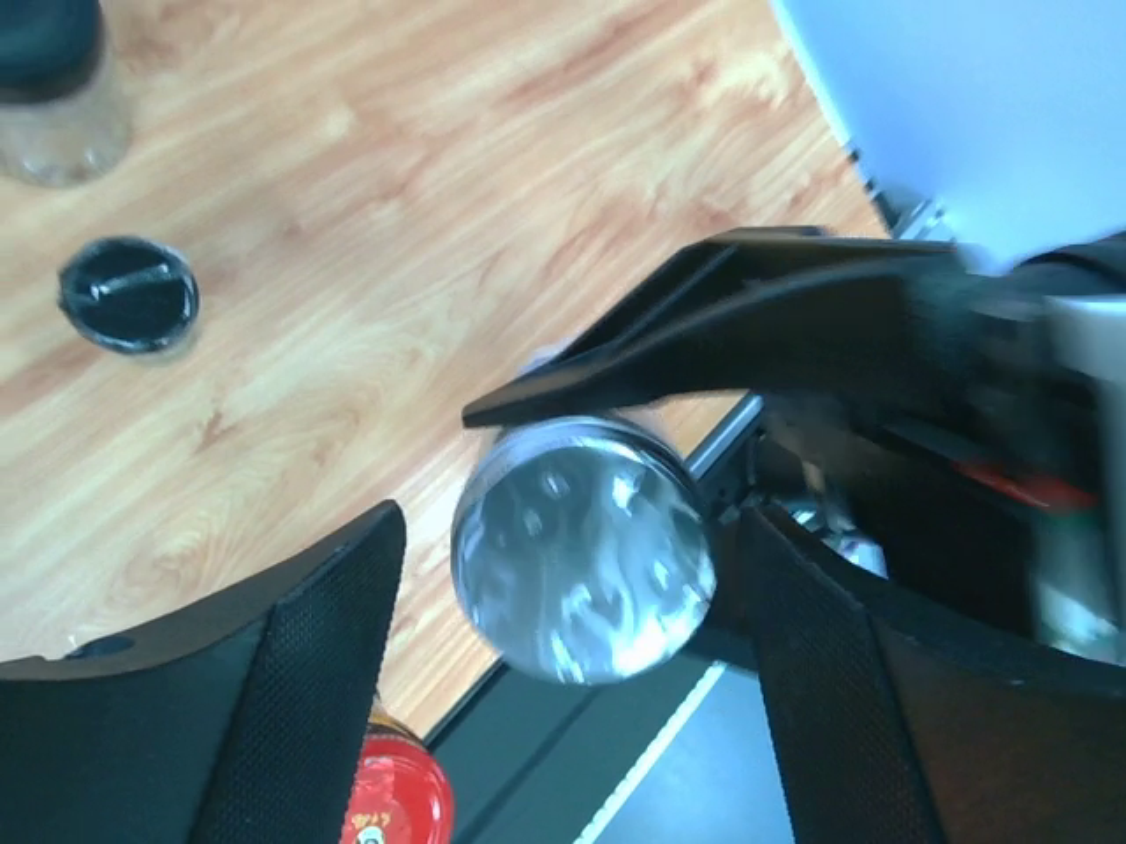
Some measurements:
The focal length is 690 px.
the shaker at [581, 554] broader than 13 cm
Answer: nope
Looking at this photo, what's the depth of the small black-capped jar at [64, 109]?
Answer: That's 24.6 cm.
